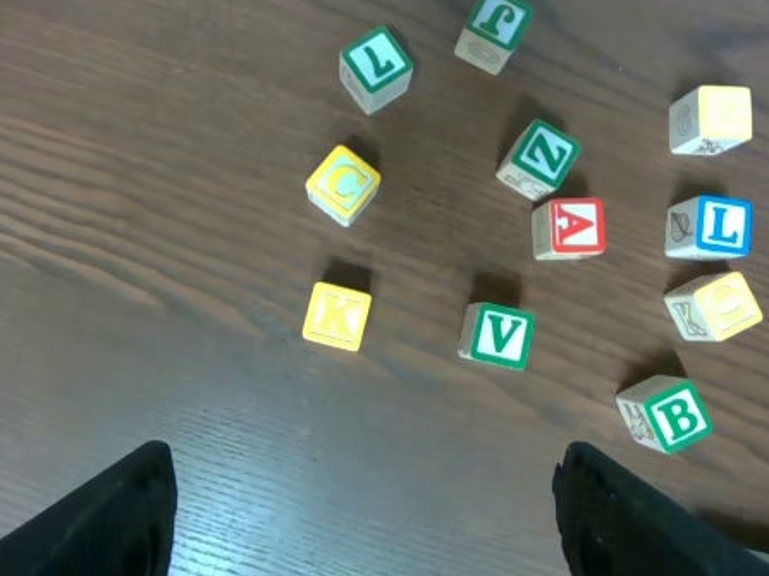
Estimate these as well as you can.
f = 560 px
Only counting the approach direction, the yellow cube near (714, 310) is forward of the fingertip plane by 18.9 centimetres.
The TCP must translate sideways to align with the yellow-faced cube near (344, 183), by 0.9 centimetres to the left.
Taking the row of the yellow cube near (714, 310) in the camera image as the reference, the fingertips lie below it.
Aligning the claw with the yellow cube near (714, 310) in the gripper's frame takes 18.9 centimetres to the right and 7.4 centimetres down.
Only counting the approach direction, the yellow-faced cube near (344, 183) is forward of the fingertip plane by 21.6 centimetres.
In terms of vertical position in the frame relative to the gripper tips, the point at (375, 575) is further down.
